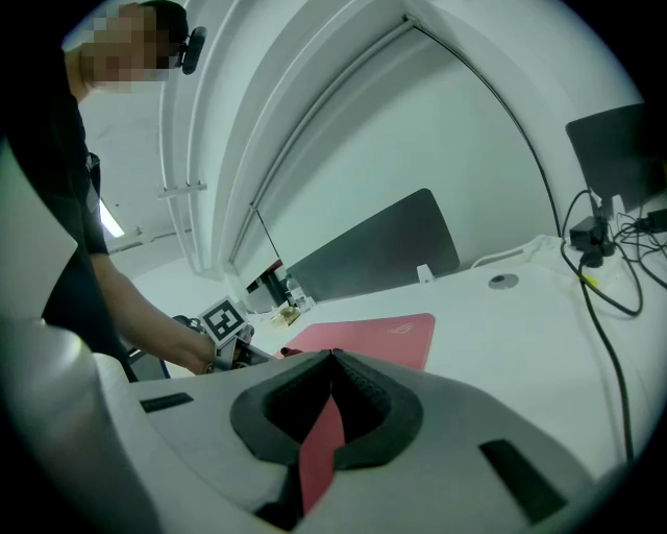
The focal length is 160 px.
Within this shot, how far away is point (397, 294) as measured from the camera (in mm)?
468

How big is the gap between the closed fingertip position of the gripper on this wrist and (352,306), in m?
0.473

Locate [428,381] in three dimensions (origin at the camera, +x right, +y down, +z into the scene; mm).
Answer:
(46, 53, 59)

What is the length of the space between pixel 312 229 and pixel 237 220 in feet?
3.604

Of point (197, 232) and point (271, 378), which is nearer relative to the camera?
point (271, 378)

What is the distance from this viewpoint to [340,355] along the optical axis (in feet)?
0.316

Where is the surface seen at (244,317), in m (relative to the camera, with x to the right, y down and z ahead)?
(-0.145, 0.079, 0.236)

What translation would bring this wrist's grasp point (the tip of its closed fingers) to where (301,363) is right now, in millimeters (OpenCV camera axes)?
(-11, 1, -24)

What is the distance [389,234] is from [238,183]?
1.280 m

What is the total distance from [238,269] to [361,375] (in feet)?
9.510

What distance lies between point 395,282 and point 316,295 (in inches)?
16.98

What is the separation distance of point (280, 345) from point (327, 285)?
0.326 metres

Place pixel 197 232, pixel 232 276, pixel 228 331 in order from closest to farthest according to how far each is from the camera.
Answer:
pixel 228 331 → pixel 197 232 → pixel 232 276

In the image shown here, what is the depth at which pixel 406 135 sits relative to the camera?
1.612 feet

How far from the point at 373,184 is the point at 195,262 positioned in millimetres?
3216

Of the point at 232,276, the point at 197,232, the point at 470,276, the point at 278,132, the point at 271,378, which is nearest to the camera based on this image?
the point at 271,378

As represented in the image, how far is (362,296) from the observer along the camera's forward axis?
0.609 metres

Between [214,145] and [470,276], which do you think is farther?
[214,145]

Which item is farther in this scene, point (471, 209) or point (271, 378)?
point (471, 209)

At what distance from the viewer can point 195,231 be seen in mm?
1557

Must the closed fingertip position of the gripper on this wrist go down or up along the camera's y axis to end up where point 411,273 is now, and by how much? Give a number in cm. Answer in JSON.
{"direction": "up", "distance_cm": 4.1}

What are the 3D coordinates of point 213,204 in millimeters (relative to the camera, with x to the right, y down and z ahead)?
(-1236, -673, 1346)

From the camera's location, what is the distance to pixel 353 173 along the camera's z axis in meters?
0.705

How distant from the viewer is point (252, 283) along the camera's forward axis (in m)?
2.272

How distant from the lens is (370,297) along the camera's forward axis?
1.821 ft

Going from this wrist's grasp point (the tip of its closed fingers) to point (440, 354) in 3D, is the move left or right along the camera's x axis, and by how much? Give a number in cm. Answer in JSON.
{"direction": "right", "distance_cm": 16.7}

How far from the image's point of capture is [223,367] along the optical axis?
19.2 cm
